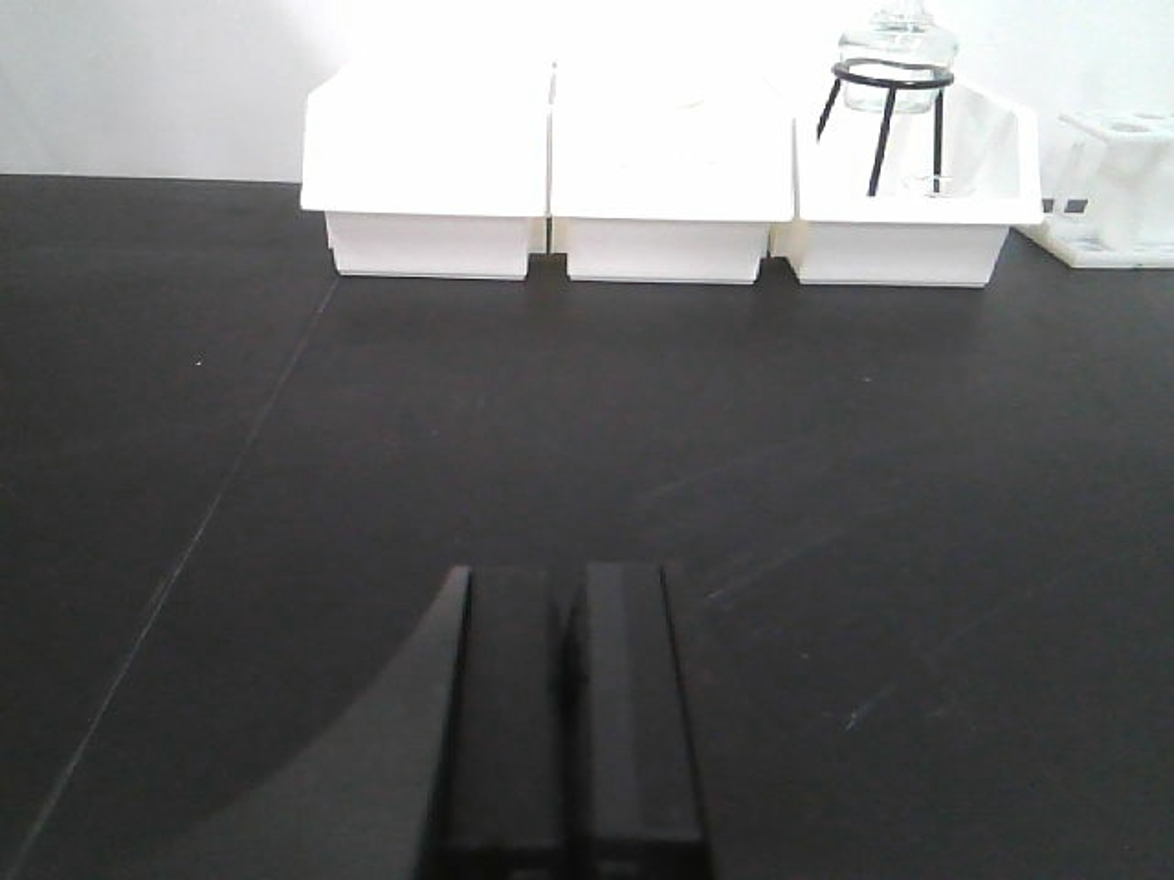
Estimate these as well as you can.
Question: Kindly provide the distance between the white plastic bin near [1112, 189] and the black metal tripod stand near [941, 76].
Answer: The real-world distance between the white plastic bin near [1112, 189] and the black metal tripod stand near [941, 76] is approximately 0.187 metres.

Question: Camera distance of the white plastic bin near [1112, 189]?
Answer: From where the picture was taken, the white plastic bin near [1112, 189] is about 0.672 metres away.

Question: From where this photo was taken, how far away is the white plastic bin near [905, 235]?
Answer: Along the camera's viewing axis, the white plastic bin near [905, 235] is 0.597 metres out.

